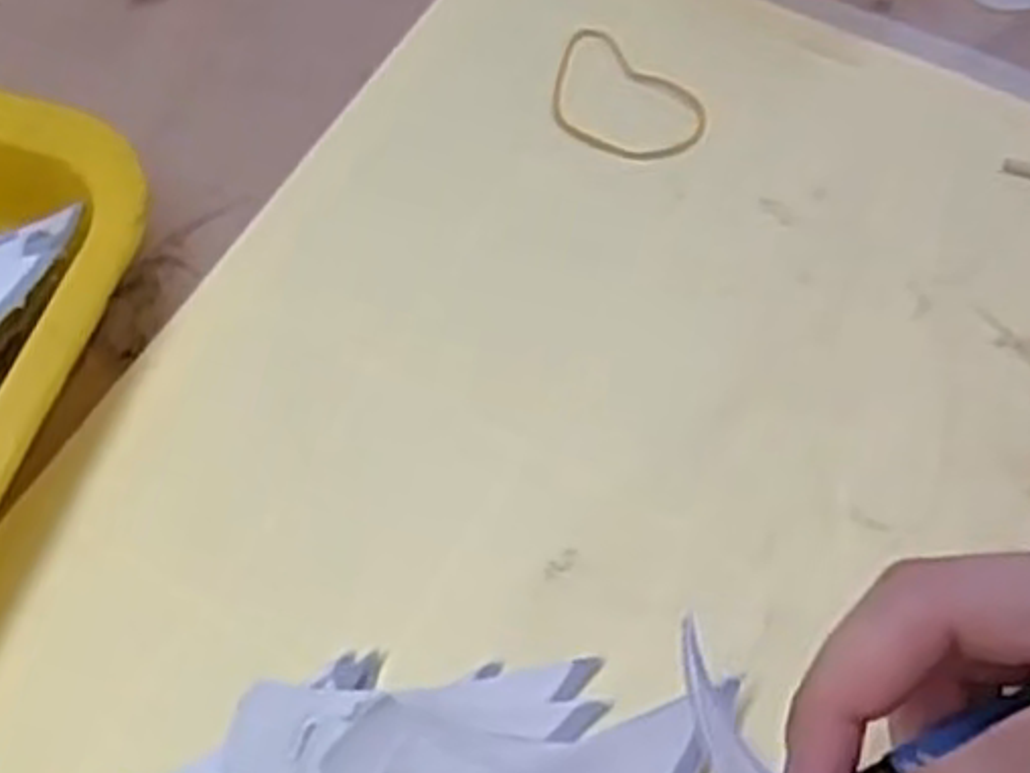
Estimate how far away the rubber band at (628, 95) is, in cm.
43.0
